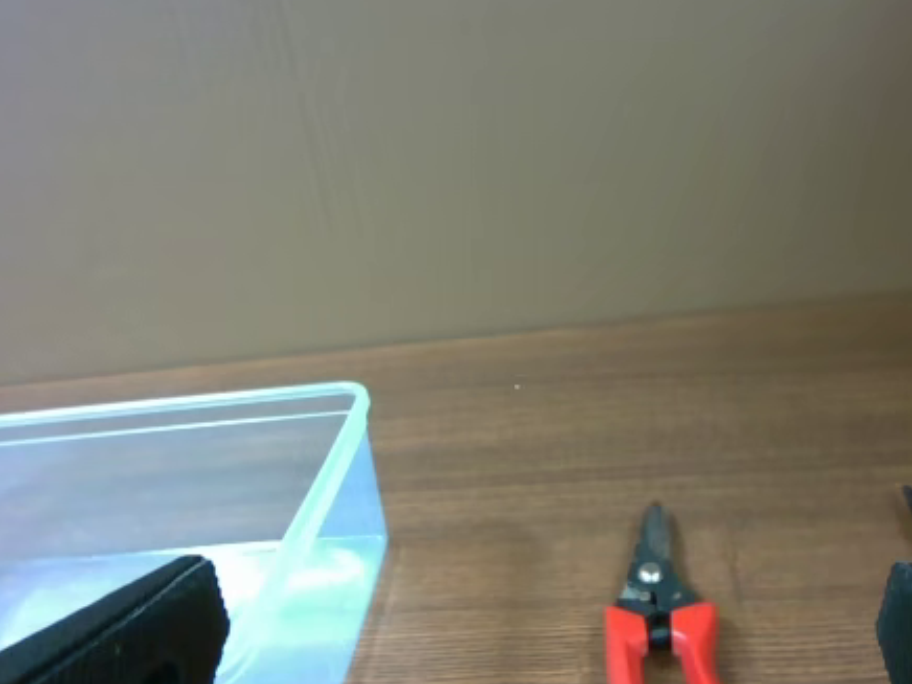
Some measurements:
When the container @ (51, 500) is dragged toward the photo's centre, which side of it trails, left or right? left
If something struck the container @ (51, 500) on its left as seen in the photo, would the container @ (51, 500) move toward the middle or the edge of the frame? the middle
